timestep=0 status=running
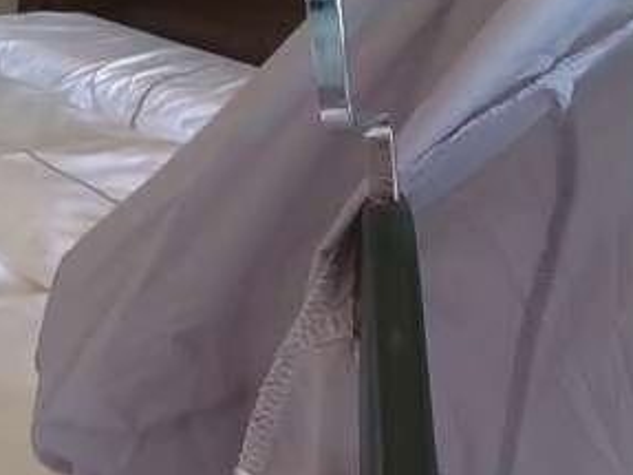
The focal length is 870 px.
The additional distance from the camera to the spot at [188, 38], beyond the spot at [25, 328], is 122.4 centimeters.
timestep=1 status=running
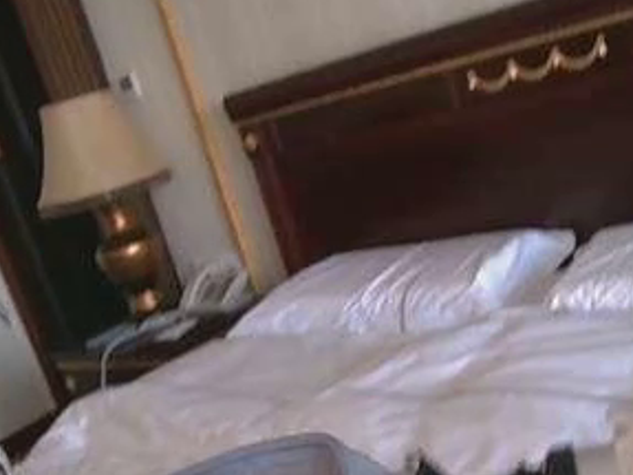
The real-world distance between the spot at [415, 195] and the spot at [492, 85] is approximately 38.7 centimeters.
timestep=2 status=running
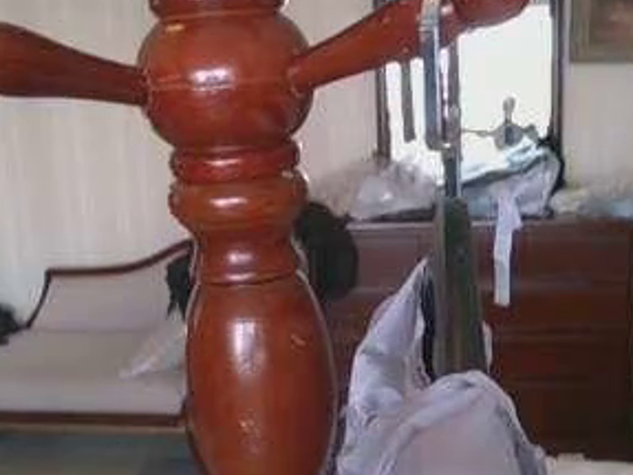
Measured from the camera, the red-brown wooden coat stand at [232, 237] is 43.8 centimeters away.
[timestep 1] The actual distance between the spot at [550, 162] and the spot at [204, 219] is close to 131.1 centimeters.
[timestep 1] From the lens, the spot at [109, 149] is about 273.1 centimeters away.
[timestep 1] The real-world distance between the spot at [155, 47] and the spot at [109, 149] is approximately 37.9 centimeters.
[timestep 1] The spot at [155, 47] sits 286.1 centimeters from the camera.
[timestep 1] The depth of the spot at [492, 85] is 211.1 centimeters.
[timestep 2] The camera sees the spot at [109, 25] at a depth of 362.3 centimeters.
